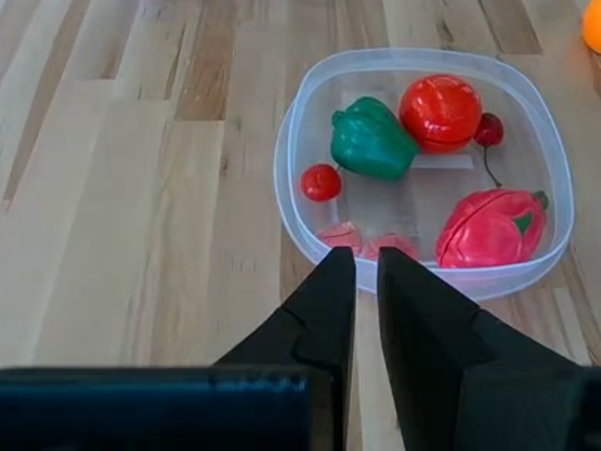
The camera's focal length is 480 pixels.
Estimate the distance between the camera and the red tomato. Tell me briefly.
The red tomato sits 12.2 inches from the camera.
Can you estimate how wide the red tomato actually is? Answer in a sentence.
From the image, the width of the red tomato is estimated at 2.1 inches.
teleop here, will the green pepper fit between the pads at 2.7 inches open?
Yes.
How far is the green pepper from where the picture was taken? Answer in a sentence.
The distance between the lens and the green pepper is 12.0 inches.
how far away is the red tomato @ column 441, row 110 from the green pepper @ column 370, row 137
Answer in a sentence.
The actual distance between the green pepper and the red tomato is close to 2.0 inches.
